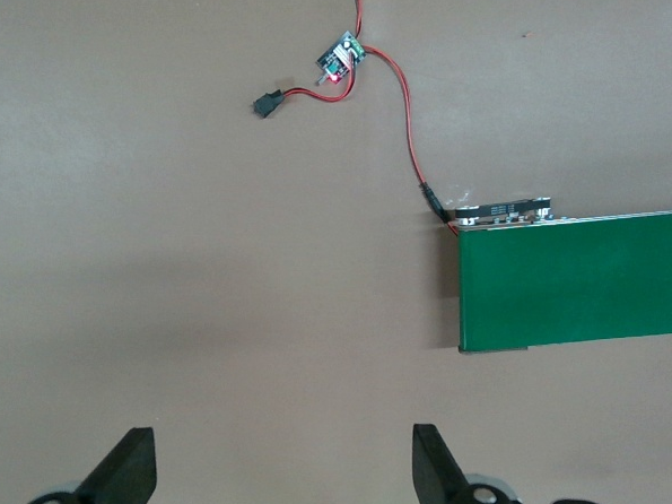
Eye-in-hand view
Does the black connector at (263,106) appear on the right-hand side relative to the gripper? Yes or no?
No.

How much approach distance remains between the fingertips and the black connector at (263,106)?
15.1 in.

